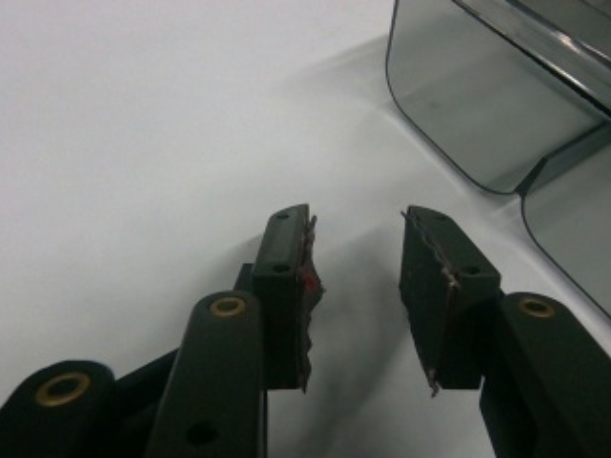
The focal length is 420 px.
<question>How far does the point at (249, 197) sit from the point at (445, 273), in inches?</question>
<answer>2.8 in</answer>
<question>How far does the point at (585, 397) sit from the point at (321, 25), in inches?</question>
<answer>6.3 in</answer>
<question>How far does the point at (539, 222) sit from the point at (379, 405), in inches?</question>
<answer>2.5 in</answer>
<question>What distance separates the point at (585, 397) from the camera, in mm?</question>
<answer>48 mm</answer>
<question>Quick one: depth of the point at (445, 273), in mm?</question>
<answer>70 mm</answer>
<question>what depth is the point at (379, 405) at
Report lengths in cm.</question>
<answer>9.5 cm</answer>
